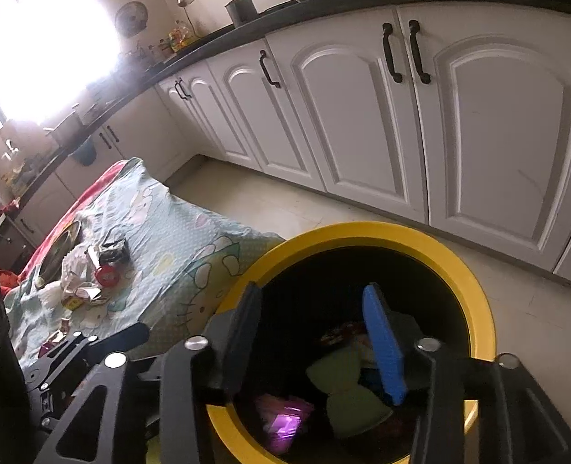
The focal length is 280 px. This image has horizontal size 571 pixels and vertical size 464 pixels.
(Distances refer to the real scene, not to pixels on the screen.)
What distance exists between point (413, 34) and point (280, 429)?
59.0 centimetres

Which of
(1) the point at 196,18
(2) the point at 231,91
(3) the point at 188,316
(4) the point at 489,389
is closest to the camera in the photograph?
(4) the point at 489,389

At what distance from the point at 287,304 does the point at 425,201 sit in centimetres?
52.1

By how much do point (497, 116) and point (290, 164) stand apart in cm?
78.9

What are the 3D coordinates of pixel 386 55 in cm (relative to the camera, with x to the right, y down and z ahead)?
(18.2, -32.9, 42.2)

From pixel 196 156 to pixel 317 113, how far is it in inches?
51.65

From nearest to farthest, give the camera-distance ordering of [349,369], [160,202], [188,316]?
1. [188,316]
2. [349,369]
3. [160,202]

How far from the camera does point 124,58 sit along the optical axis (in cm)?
160.3

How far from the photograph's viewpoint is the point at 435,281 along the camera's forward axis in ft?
0.792

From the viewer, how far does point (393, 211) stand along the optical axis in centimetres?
81.0

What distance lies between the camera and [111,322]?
0.910 feet

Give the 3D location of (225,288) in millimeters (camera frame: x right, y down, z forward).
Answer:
(-66, 62, 297)

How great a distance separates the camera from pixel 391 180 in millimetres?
719

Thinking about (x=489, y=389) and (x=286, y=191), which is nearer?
(x=489, y=389)

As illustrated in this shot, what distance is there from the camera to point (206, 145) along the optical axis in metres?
1.586

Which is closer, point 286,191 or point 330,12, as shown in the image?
point 330,12

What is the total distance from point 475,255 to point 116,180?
3.328ft

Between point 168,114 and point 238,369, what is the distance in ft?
6.168

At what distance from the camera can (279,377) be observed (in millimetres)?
353

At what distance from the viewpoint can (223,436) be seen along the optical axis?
0.194 m

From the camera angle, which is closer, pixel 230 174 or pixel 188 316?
pixel 188 316

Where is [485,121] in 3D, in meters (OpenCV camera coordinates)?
(0.362, -0.202, 0.386)

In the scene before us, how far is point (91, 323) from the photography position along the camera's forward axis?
295mm
